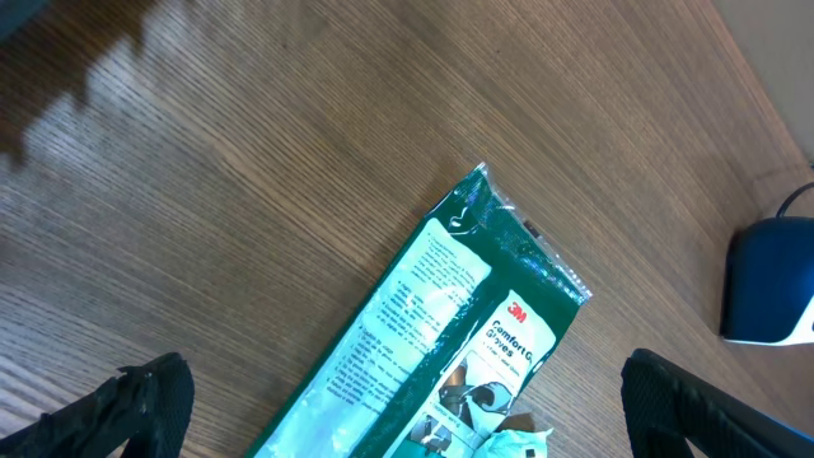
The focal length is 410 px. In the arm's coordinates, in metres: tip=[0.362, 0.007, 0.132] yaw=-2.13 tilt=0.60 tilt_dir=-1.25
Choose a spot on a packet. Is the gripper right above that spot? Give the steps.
Packet: pixel (413, 383)
Where the gripper would land: (300, 288)
Offset right in the picture ≈ 0.065 m
Offset up in the picture ≈ -0.058 m
Picture right, in the arm's axes = (cos(yaw), sin(yaw)) = (cos(-2.13), sin(-2.13)) = (-0.531, -0.848)
Picture up, in the arm's axes = (-sin(yaw), cos(yaw)) = (0.848, -0.531)
Move = offset right · picture right + offset up · picture up = 0.065 · (-0.531, -0.848) + (-0.058) · (0.848, -0.531) = (-0.084, -0.024) m
Goal = tip + move = (0.362, 0.007) + (-0.084, -0.024) = (0.278, -0.017) m
Distance to move = √((-0.084)² + (-0.024)²) = 0.087 m
Lined up (within 0.02 m)? 0.087 ≥ 0.02, so no
